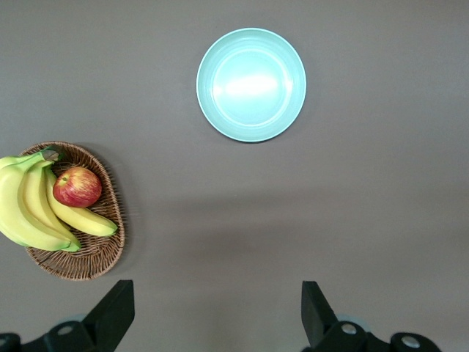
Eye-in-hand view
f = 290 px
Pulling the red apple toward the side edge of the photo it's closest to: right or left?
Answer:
left
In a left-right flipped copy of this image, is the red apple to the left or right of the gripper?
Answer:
right
